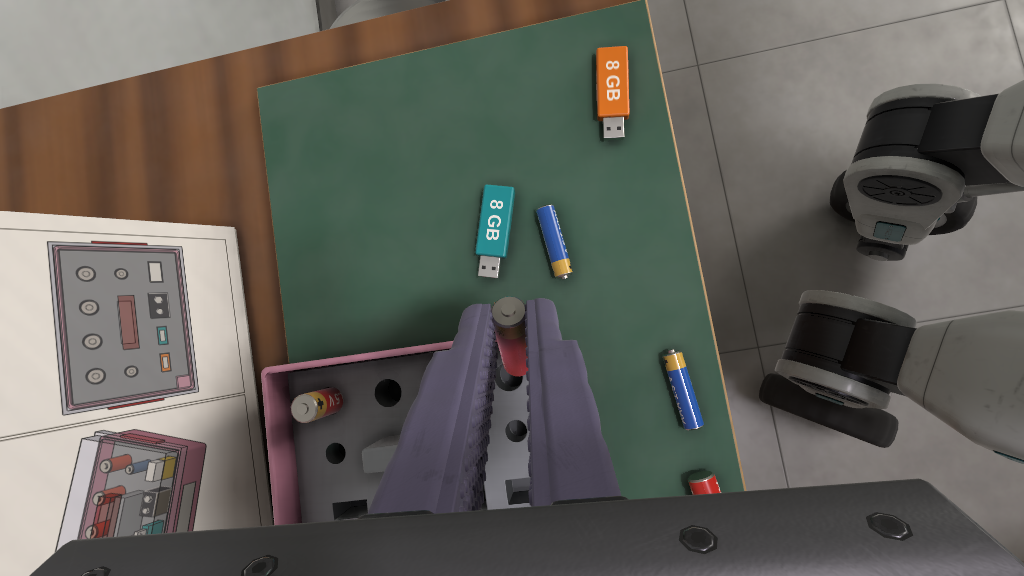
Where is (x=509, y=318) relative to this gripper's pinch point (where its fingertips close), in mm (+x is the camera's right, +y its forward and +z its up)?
(-1, -10, 5)

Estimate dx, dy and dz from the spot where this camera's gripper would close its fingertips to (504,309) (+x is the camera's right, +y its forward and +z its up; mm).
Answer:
(-3, -9, 8)

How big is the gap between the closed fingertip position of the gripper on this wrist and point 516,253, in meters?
0.108

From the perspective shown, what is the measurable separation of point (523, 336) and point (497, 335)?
1.1 cm

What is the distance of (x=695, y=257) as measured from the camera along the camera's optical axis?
0.296 metres

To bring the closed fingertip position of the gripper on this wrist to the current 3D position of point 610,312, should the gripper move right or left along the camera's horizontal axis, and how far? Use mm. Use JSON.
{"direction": "right", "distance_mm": 58}

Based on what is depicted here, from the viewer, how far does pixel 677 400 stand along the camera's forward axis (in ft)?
0.930

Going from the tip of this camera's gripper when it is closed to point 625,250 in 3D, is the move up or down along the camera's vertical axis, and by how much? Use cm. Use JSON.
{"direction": "up", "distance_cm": 3.9}

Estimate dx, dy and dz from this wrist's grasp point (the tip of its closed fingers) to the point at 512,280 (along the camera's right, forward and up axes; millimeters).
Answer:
(1, 100, 21)

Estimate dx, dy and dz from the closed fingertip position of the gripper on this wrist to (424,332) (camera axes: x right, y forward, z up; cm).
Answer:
(-5.3, 10.4, -1.0)

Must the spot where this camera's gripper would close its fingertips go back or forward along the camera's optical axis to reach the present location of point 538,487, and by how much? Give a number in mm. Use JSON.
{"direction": "back", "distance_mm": 112}

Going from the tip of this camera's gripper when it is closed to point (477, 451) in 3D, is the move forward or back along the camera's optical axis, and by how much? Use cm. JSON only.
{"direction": "back", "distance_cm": 8.3}

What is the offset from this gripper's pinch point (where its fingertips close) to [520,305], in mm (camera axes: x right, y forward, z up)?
(4, -7, 10)

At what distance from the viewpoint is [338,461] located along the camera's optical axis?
288 mm

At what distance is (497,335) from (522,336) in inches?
0.40

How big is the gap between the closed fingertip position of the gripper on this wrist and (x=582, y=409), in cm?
9.1

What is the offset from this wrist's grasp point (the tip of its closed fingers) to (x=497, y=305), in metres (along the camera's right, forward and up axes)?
(-0.005, -0.006, 0.010)

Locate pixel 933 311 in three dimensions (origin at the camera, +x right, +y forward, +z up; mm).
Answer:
(813, 984, -45)

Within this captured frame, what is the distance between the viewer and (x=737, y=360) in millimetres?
1020

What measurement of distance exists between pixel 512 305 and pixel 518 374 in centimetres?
4.8
